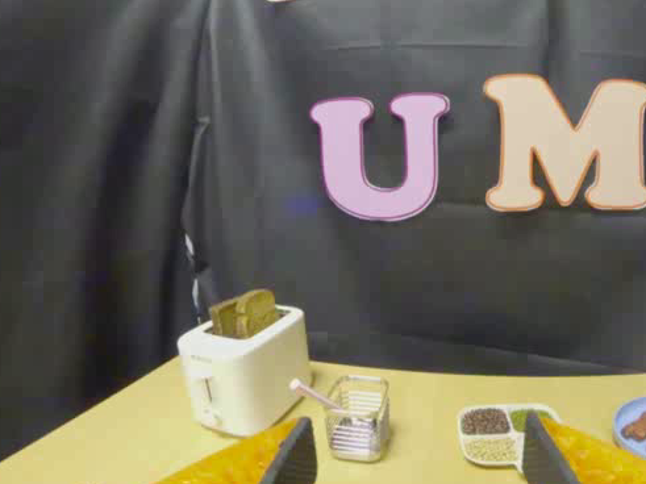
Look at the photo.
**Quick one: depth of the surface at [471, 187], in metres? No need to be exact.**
Looking through the camera, the surface at [471, 187] is about 0.81 m away.

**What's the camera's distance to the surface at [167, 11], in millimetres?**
From the viewpoint of this photo, the surface at [167, 11] is 876 mm away.

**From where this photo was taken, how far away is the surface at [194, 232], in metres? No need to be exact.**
The surface at [194, 232] has a depth from the camera of 1.00 m.

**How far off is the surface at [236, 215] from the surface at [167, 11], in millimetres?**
The 3D distance between the surface at [167, 11] and the surface at [236, 215] comes to 621 mm.

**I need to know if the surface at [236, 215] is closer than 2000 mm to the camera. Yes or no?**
Yes.

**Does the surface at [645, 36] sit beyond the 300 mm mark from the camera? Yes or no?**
Yes.

